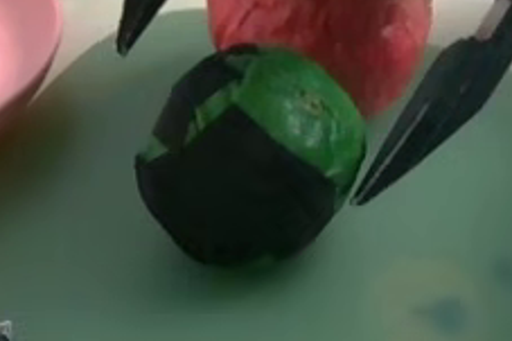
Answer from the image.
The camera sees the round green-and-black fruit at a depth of 22.3 cm.
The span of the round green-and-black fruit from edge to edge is 5.9 cm.
